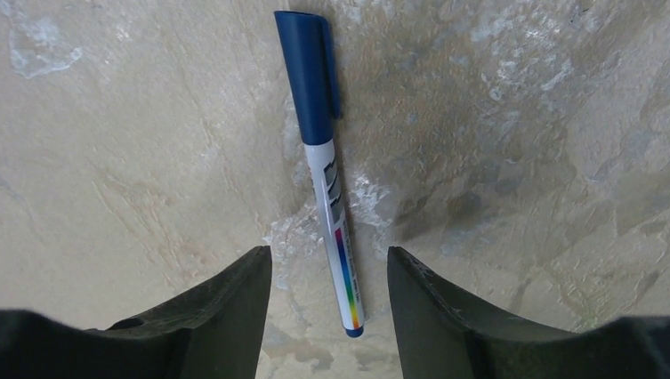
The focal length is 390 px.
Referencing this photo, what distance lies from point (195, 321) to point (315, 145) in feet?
0.24

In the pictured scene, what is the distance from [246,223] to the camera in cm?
16.7

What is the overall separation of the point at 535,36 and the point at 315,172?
79 mm

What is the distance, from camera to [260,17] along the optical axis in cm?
12.0

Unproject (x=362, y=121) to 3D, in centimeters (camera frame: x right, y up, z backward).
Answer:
(0.9, 2.3, -13.3)

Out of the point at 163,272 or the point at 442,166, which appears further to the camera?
the point at 163,272

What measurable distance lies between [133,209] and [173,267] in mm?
36

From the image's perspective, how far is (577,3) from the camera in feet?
0.34

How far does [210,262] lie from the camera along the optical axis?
0.604 ft

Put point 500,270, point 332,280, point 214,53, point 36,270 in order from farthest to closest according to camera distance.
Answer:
point 36,270
point 332,280
point 500,270
point 214,53

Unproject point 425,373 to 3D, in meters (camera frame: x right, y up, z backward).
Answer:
(0.024, -0.048, -0.100)

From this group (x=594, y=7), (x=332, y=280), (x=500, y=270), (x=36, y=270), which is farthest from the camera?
(x=36, y=270)

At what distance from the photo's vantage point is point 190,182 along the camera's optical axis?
160 mm

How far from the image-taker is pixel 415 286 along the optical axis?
114mm

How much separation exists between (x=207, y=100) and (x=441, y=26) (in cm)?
8.3

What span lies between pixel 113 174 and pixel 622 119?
0.19 m

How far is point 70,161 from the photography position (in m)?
0.17

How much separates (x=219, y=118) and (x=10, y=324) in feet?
0.38

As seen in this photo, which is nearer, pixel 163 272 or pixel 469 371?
pixel 469 371

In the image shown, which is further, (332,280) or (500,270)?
(332,280)

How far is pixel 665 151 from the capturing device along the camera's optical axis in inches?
4.73

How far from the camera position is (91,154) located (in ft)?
0.53

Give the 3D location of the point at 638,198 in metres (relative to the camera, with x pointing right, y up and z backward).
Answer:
(0.103, -0.003, -0.130)
